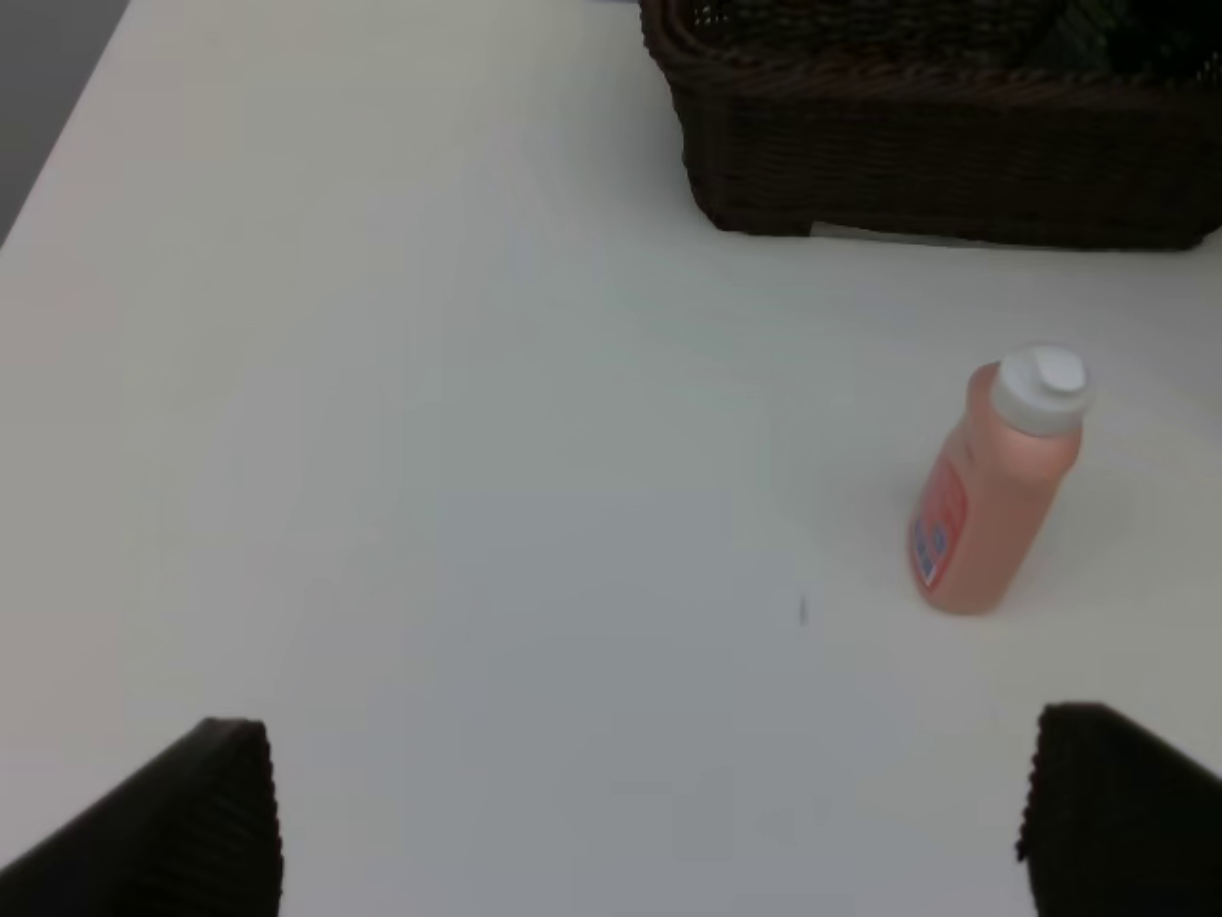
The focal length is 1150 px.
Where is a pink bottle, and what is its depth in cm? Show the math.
Position in the image: (1007, 457)
Edges: (941, 453), (1052, 499)
Apparent size = √((1052 − 941)² + (499 − 453)²) = 120 px
True size ≈ 3.8 cm
Depth = focal length × true size ÷ apparent size = 1150 × 3.8 ÷ 120 = 36.4 cm
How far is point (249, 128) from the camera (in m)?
0.570
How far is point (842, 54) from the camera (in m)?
0.602
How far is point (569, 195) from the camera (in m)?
0.549
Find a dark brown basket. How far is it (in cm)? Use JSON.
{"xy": [881, 115], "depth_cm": 45.8}
